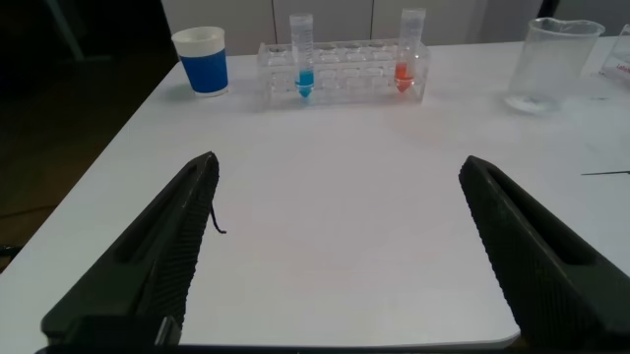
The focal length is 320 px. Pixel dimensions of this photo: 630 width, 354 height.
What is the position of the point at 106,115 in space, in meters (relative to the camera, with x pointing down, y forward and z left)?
(-0.404, 2.111, 1.353)

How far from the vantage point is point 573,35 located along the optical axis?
372 millimetres

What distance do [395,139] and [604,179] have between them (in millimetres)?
218

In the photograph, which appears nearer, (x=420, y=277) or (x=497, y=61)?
(x=420, y=277)

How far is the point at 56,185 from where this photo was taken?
1.573 meters

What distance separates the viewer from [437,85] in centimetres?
51.2

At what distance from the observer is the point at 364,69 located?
445 millimetres

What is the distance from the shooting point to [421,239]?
0.278 meters

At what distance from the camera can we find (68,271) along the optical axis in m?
0.268

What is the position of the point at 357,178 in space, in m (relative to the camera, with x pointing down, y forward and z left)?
(0.003, 0.345, -0.053)

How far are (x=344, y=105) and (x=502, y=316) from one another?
331 millimetres

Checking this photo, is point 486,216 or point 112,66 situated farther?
point 112,66

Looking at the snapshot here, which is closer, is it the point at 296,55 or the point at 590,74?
the point at 296,55

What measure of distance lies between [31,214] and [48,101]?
1326mm

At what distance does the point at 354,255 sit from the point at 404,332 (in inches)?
2.79

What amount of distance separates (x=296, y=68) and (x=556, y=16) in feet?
5.331

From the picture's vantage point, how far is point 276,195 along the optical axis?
1.084 ft

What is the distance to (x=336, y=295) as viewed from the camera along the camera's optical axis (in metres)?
0.242

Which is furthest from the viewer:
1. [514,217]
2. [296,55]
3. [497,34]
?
[497,34]

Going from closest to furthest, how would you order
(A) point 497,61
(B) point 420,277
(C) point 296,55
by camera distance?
(B) point 420,277 < (C) point 296,55 < (A) point 497,61

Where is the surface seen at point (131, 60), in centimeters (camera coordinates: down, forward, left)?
(-104.7, 286.2, 161.1)

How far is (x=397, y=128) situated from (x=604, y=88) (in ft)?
1.152

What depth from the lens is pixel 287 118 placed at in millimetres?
451
